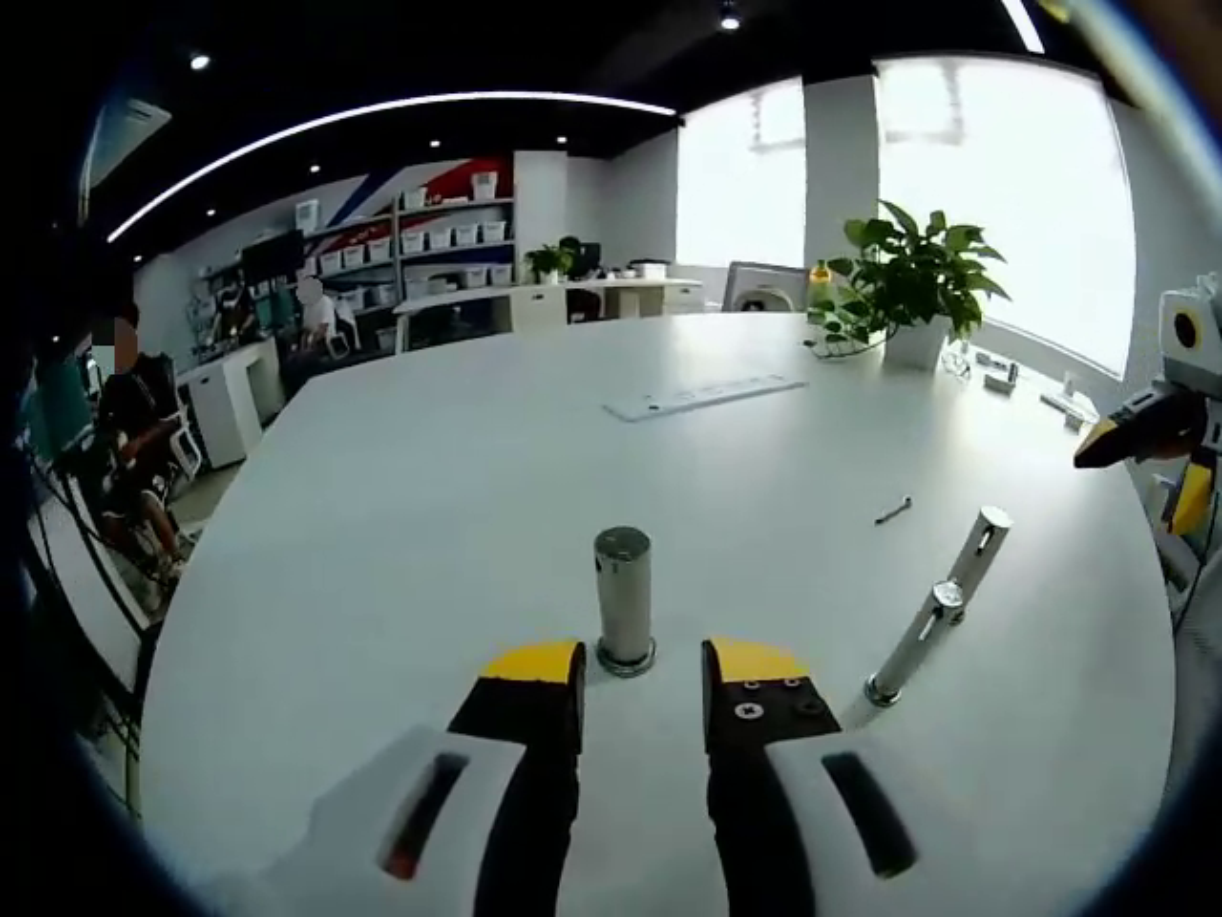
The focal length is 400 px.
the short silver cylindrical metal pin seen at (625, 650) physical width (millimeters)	19
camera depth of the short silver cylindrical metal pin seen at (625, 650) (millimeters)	151
